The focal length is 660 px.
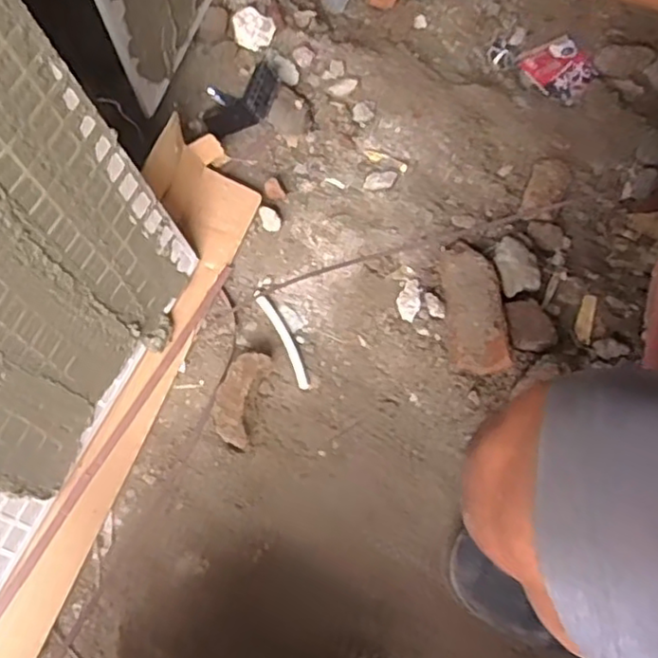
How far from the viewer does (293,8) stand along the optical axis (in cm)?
86.0

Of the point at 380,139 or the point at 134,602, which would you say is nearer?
the point at 134,602

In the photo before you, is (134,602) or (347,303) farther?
(347,303)

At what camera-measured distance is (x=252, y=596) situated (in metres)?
0.563

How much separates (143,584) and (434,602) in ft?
0.811

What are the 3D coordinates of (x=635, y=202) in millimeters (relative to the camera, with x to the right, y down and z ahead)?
(342, -147, 807)

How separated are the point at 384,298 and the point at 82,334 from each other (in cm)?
30.9

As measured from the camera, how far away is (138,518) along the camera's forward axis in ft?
1.915

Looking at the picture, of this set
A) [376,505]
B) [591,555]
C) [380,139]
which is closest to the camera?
[591,555]

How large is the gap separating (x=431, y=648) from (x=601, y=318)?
36.4 cm

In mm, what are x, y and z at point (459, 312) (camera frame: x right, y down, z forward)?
(124, -18, 682)

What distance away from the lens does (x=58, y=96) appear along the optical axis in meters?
0.458

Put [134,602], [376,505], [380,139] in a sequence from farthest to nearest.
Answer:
[380,139] → [376,505] → [134,602]

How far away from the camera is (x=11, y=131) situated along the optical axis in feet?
1.418

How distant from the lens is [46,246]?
1.598 feet

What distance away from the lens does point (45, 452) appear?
54.8cm

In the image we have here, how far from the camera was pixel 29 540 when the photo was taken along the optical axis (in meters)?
0.556

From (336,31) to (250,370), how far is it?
495 millimetres

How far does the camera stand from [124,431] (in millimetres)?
606

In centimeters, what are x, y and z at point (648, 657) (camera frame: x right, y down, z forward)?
(12.3, 12.9, 28.9)

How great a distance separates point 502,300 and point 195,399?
31.6 cm

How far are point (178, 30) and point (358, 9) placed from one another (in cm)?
31.6

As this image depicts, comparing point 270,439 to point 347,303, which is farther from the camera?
point 347,303
